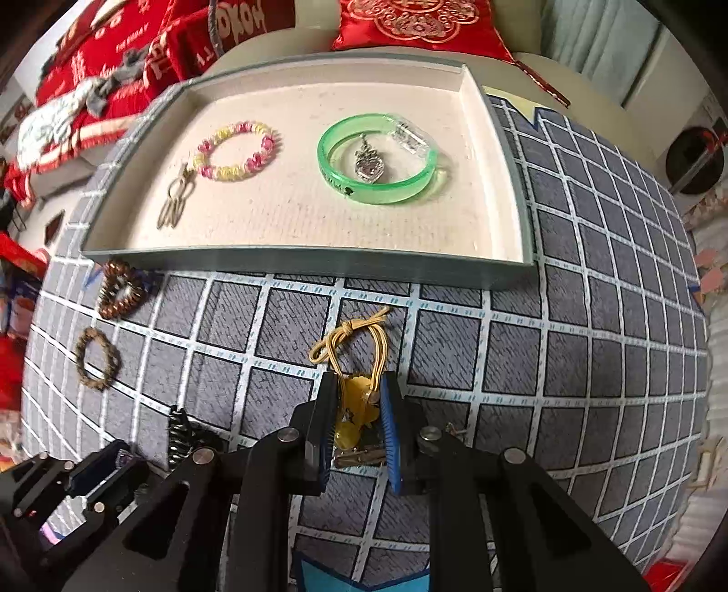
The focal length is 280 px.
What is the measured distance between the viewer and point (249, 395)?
0.430ft

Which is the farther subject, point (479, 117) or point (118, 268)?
point (479, 117)

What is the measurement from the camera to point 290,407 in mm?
129

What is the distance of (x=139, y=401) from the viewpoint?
0.432 feet

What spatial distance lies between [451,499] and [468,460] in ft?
0.050

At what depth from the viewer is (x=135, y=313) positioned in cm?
14.7

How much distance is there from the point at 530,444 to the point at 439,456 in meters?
0.092

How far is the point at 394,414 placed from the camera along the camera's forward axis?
0.085m

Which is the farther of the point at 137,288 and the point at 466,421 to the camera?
the point at 137,288

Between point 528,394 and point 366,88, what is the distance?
10.36 inches

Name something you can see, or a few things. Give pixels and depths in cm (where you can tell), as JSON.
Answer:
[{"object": "pink-and-yellow beaded bracelet", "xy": [237, 153]}, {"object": "grey-walled tray", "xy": [291, 262], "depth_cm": 13.2}, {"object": "silver pendant", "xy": [369, 166], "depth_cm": 15.1}]

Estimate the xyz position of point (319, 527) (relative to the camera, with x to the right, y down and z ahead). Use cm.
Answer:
(-1.9, 11.0, 11.1)

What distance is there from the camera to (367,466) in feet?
0.390

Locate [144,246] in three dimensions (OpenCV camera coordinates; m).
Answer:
(-0.155, -0.047, 0.157)

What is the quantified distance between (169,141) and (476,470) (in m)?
0.322

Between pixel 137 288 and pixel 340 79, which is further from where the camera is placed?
pixel 340 79

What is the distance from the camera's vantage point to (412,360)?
0.432ft

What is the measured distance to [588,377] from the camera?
121 millimetres
